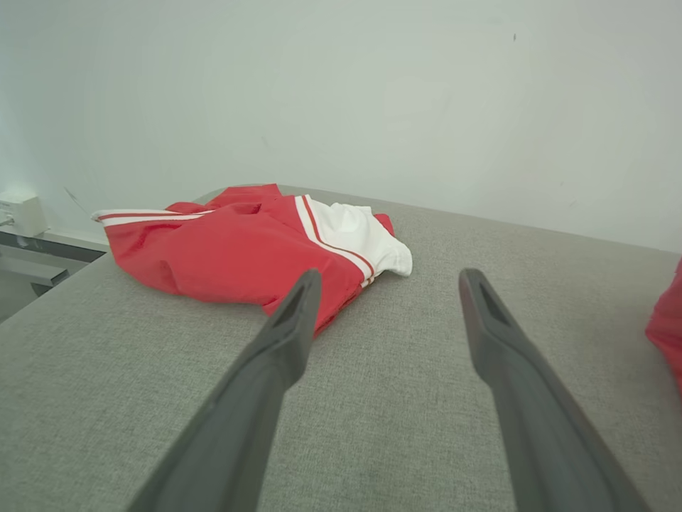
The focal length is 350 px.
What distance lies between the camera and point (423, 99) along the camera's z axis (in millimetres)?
562

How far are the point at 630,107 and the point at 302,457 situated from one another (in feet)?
2.206

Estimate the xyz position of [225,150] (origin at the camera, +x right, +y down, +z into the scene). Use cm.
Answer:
(-21.3, -19.8, 68.1)

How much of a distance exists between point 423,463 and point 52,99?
90.2cm

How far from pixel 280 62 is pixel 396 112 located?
20.7cm

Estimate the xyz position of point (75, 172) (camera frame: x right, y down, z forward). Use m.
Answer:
(-0.551, -0.174, 0.778)

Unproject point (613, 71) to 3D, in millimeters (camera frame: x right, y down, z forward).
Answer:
(420, -289, 476)

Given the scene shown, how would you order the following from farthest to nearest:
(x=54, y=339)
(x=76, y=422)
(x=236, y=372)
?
(x=54, y=339)
(x=76, y=422)
(x=236, y=372)

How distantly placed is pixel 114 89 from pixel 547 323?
802 mm

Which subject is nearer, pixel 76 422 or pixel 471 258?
pixel 76 422

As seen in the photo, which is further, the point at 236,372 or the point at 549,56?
the point at 549,56

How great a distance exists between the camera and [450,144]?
0.582 metres

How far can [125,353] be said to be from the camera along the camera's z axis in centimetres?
24.1

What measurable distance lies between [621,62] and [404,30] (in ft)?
1.108

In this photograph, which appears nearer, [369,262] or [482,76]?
[369,262]

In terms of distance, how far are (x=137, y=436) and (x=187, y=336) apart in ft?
0.237

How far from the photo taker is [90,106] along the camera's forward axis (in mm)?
703

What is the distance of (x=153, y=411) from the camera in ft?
0.675

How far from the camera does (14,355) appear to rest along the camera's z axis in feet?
0.799

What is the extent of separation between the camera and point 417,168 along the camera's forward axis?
0.612 meters

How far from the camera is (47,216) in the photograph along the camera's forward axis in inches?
33.40

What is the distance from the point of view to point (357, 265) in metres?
0.265

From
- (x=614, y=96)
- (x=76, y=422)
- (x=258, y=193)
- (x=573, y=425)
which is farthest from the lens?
(x=614, y=96)
